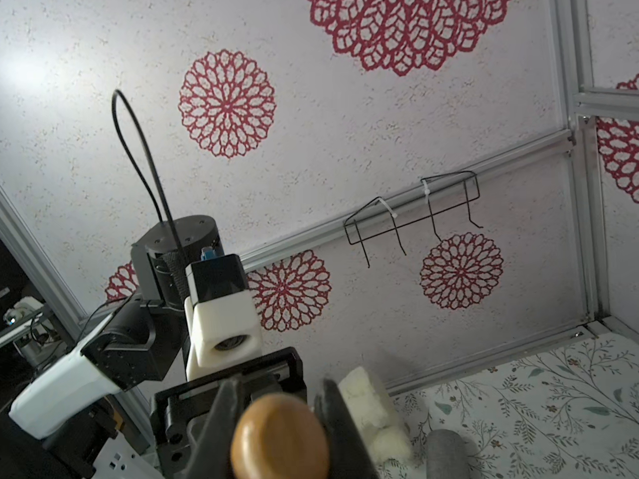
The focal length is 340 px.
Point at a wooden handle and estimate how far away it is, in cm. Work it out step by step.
Location: (278, 453)
Edge pixels: (231, 455), (328, 455)
Size in pixels = 328 - 231 = 97 px
Real size ≈ 1.8 cm
Distance = focal length * real size / size in pixels = 340 * 1.8 / 97 = 6.3 cm
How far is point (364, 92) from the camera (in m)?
0.588
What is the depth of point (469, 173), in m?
0.610
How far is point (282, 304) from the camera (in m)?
0.737
